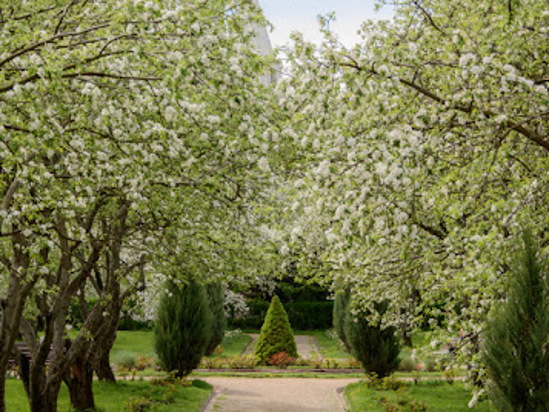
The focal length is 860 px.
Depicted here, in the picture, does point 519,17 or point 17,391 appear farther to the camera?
point 17,391

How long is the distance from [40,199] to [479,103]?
5776mm

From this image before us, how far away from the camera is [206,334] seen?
26.0 meters

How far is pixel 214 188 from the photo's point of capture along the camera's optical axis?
10100mm

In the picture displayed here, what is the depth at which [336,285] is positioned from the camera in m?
21.8

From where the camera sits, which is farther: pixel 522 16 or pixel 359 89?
pixel 522 16

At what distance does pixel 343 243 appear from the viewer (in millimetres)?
8116

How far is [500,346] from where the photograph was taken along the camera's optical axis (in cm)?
960

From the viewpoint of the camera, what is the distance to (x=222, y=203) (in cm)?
1346

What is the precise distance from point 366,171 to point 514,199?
2.02 meters

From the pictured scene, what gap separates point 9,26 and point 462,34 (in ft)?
14.8

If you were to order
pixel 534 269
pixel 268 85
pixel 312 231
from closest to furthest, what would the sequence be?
pixel 534 269 < pixel 268 85 < pixel 312 231

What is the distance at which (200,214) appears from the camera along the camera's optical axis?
14758 millimetres

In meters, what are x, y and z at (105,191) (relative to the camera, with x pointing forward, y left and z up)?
(11.73, 2.30, 0.20)

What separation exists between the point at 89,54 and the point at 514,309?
5278 millimetres

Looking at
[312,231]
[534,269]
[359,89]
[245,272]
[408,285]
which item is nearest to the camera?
[359,89]

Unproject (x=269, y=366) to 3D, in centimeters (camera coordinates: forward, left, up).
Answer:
(3188, 16, -588)

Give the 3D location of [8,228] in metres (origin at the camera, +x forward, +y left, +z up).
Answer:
(11.69, 3.60, -0.30)

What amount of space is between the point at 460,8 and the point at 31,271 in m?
7.46

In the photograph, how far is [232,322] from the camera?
46.8 metres

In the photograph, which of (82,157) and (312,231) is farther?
(312,231)

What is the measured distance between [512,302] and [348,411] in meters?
12.5

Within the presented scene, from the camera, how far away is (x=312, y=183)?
8.61m
